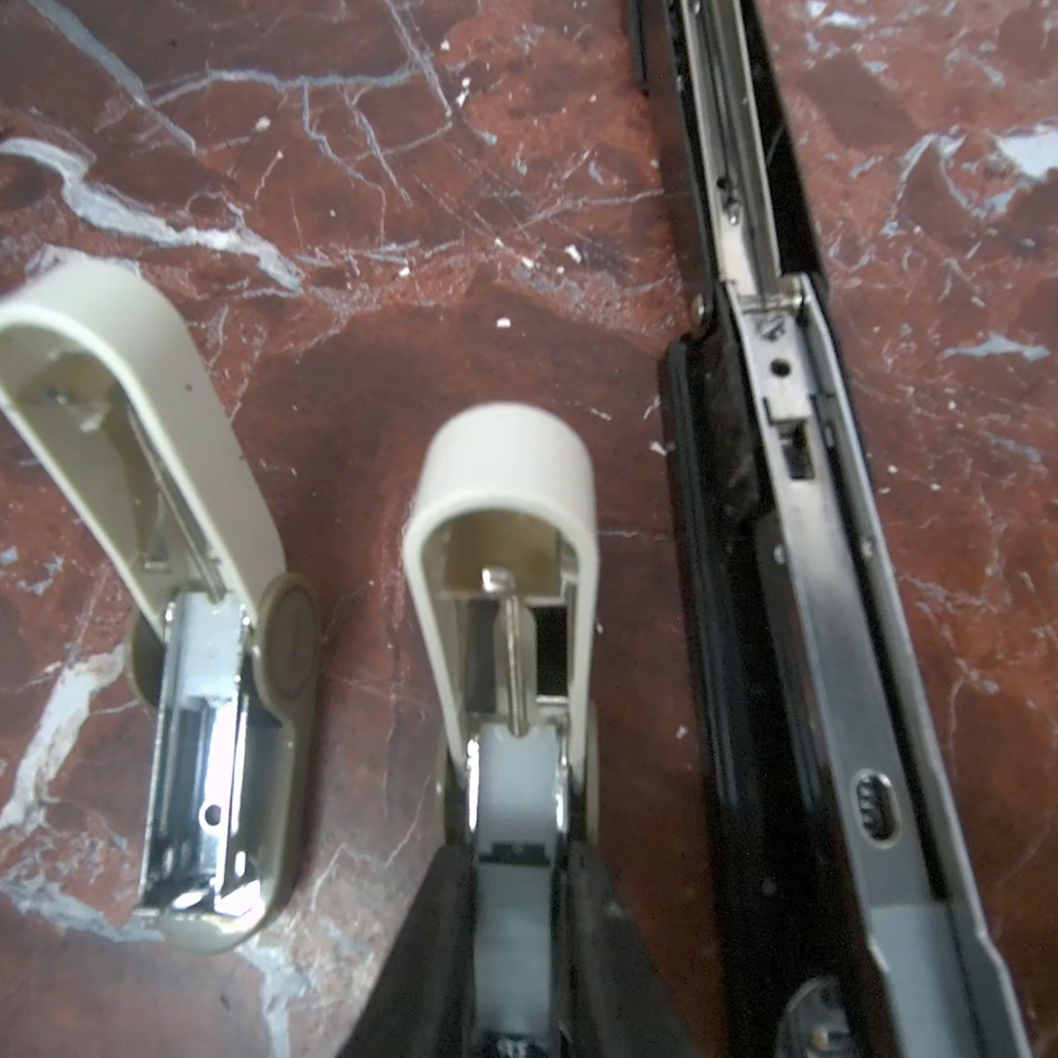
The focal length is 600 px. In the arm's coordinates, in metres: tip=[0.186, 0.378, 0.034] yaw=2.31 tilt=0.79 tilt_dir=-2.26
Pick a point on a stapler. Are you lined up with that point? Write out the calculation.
Stapler: at (813, 569)
Spot straight below the gripper: (502, 873)
Error right in the picture ≈ 0.053 m
Error up in the picture ≈ 0.045 m
Picture right, in the arm's axes = (cos(yaw), sin(yaw)) = (cos(2.31), sin(2.31)) = (-0.674, 0.739)
Picture up, in the arm's axes = (-sin(yaw), cos(yaw)) = (-0.739, -0.674)
Move = error right · picture right + error up · picture up = 0.053 · (-0.674, 0.739) + 0.045 · (-0.739, -0.674) = (-0.069, 0.009) m
Goal = tip + move = (0.186, 0.378) + (-0.069, 0.009) = (0.117, 0.387) m
Distance to move = √((-0.069)² + 0.009²) = 0.070 m
Lined up (within 0.02 m)? 0.070 ≥ 0.02, so no
